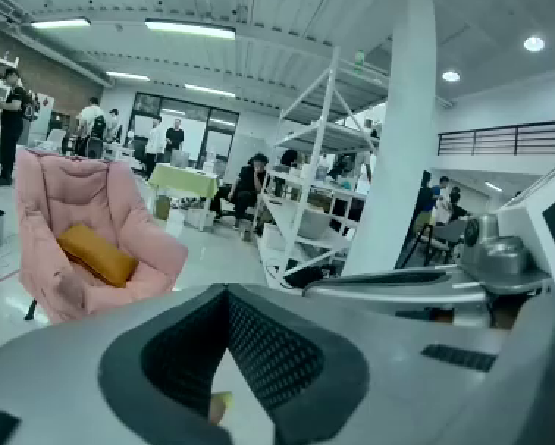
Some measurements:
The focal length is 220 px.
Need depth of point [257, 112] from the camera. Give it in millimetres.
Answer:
4479 mm
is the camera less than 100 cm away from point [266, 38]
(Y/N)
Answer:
N
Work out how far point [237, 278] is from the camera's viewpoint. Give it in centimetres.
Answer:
199.5 cm
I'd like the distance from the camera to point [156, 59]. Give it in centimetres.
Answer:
340.5 cm
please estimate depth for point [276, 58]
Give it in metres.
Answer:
3.054 m
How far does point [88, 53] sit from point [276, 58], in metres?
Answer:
4.379 m
